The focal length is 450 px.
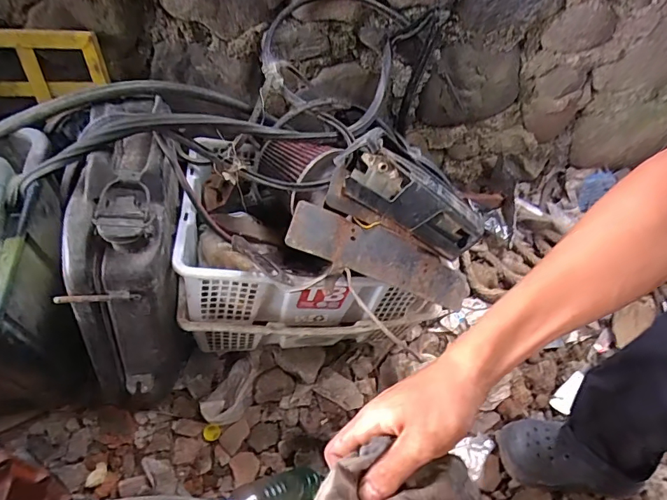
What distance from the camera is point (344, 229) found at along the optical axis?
2.240 ft

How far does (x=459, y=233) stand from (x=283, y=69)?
43.8 cm

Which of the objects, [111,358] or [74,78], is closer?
[111,358]

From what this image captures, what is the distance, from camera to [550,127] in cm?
109.6

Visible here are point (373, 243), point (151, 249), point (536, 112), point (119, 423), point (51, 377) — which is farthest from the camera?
point (536, 112)

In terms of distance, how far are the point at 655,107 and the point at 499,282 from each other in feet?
1.922

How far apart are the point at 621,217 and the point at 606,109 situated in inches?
36.34

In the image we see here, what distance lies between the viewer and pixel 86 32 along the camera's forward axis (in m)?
0.783

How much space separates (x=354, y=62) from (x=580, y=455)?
862 mm

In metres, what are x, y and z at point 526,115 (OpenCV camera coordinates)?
(0.477, -0.331, 1.065)

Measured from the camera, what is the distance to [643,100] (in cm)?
103.4

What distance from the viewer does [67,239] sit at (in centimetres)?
59.9

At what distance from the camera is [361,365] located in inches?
38.40

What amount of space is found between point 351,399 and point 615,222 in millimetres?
717

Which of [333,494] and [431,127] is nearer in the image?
[333,494]

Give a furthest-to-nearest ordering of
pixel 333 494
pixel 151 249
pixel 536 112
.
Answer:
pixel 536 112, pixel 151 249, pixel 333 494

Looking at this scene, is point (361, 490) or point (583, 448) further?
point (583, 448)

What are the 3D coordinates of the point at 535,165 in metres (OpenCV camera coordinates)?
(0.544, -0.228, 1.160)

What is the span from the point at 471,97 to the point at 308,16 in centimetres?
39.8

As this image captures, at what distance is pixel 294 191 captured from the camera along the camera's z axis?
0.693 meters

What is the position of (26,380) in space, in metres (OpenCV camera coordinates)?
(-0.491, 0.209, 0.752)

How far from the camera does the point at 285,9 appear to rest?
2.709 ft

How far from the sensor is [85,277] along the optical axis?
0.601m
